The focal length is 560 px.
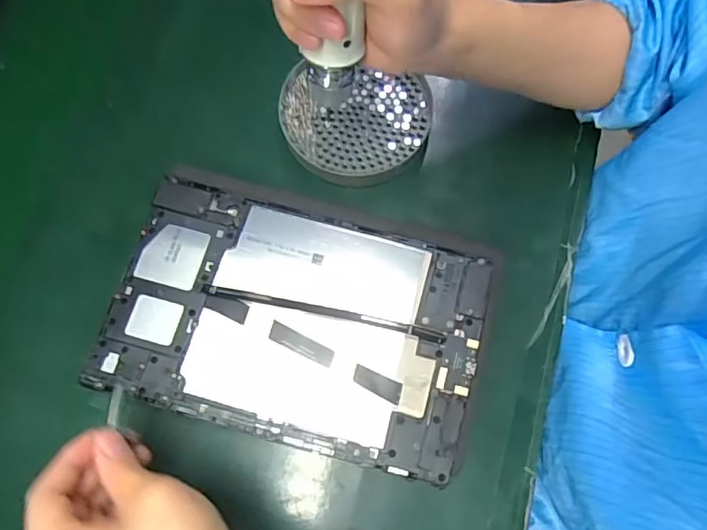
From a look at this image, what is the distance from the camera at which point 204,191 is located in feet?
1.300

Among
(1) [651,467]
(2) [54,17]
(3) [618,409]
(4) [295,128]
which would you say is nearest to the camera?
(1) [651,467]

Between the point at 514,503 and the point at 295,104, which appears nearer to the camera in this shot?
the point at 514,503

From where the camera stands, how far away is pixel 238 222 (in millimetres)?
389

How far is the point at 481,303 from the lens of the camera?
0.368 meters

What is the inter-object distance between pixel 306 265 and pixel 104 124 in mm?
207

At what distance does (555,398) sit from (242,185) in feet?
0.859

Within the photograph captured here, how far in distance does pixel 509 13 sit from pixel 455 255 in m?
0.153

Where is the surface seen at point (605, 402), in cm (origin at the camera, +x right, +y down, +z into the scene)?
(15.3, 8.4, 33.4)

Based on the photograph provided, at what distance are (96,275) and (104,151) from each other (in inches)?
3.91

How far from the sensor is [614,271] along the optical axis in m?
0.392

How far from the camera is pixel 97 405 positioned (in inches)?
14.25

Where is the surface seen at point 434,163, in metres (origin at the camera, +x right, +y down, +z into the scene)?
(0.064, -0.079, 0.434)

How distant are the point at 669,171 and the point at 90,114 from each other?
0.419 meters

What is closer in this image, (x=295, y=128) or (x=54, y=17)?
(x=295, y=128)

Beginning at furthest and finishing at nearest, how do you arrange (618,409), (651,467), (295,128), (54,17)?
(54,17)
(295,128)
(618,409)
(651,467)

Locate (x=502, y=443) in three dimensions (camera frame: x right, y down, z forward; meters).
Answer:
(0.101, 0.120, 0.373)

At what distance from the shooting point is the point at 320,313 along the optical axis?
0.366 meters

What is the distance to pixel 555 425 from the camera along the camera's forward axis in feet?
1.170

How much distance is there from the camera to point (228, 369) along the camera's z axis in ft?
1.200

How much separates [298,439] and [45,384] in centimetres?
17.5

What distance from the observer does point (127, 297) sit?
379mm

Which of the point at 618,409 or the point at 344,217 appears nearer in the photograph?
the point at 618,409
